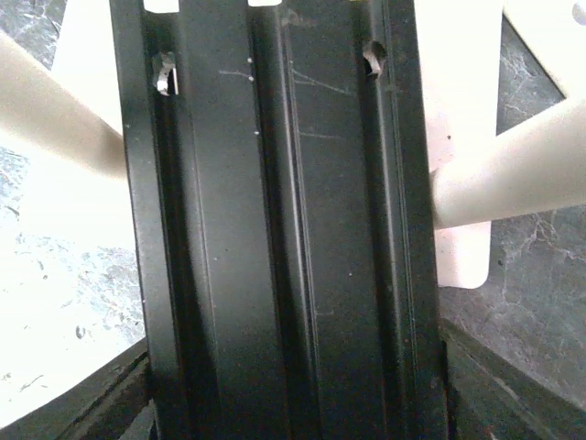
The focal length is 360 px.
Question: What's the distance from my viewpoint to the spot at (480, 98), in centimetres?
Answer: Roughly 10.2cm from the viewpoint.

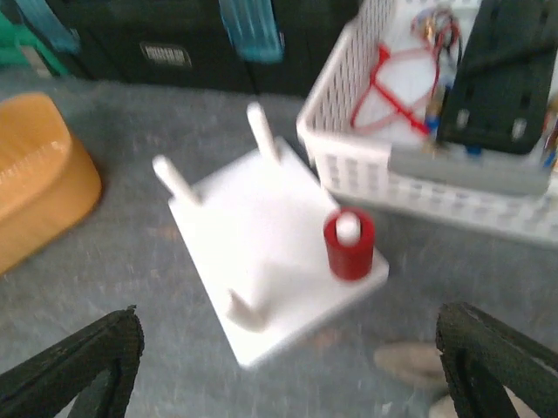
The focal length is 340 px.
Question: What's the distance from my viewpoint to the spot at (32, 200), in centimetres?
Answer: Roughly 27.4cm from the viewpoint.

